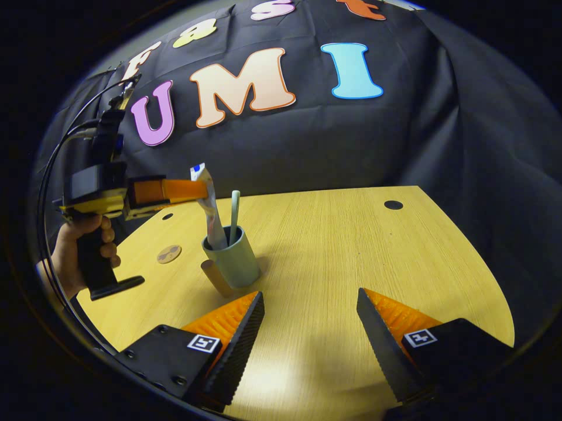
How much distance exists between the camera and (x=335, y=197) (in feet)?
1.91

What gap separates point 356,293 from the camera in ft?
0.82

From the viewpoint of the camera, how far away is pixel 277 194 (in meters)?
0.70

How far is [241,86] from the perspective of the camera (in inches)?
19.51

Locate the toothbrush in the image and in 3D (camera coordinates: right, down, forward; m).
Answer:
(235, 217), at (-0.079, 0.013, 0.316)

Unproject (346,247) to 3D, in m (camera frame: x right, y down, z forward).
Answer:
(0.131, 0.086, 0.357)

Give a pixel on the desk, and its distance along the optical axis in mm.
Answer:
(343, 245), 364 mm

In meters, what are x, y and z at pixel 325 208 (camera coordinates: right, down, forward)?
(0.126, -0.007, 0.527)

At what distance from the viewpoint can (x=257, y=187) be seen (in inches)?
27.54

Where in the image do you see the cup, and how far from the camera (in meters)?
(233, 259), 0.291 meters

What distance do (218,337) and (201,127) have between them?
0.72 metres

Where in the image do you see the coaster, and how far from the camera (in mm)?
(168, 254), 451 mm

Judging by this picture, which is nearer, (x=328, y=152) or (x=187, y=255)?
(x=187, y=255)

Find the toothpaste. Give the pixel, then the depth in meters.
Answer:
(209, 204), 0.260 meters

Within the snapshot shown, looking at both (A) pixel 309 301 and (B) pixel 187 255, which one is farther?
(B) pixel 187 255

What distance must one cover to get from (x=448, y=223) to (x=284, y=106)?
2.028 ft

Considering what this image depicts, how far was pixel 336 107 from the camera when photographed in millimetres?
484

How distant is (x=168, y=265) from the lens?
0.41 m

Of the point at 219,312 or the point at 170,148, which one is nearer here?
the point at 219,312

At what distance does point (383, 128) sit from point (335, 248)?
45.9 centimetres

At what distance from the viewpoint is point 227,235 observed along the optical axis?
1.084ft

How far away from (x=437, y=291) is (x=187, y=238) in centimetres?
63.5
